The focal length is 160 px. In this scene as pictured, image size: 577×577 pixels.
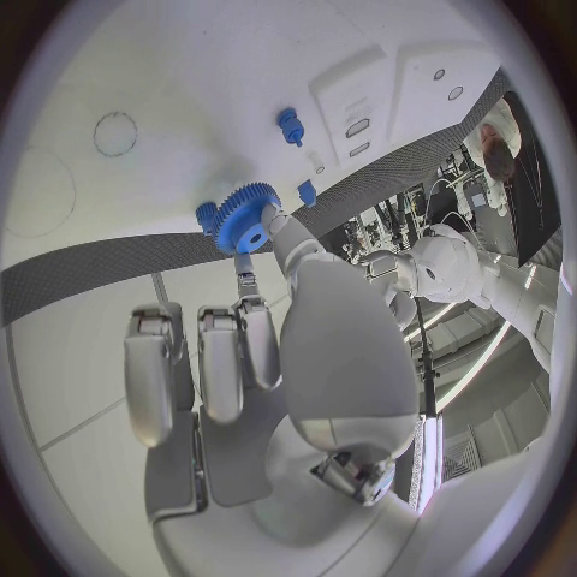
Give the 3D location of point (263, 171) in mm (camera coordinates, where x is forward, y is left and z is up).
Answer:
(138, 19, 89)

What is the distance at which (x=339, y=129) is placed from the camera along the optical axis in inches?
4.22

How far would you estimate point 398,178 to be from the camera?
1.024 feet

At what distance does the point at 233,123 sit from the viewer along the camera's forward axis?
7.8 centimetres

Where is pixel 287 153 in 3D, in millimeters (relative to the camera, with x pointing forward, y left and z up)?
(127, -4, 97)

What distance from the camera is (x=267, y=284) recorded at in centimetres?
119.9

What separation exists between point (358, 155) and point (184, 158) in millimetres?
181

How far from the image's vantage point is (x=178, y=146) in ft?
0.232

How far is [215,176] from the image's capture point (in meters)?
0.113

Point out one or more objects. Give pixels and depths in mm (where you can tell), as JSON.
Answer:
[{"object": "gear", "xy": [247, 216]}, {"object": "board", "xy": [119, 72]}, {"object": "blue peg", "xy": [289, 126], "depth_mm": 87}]

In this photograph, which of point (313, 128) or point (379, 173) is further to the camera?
point (379, 173)

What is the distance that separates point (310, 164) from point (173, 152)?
13.6 cm

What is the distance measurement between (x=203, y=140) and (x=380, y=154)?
22.1 centimetres

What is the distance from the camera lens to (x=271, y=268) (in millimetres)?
1209

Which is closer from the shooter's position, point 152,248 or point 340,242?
point 152,248

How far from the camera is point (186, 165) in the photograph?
0.087 meters

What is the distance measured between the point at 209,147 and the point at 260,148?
4.0cm

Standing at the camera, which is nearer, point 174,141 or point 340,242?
point 174,141
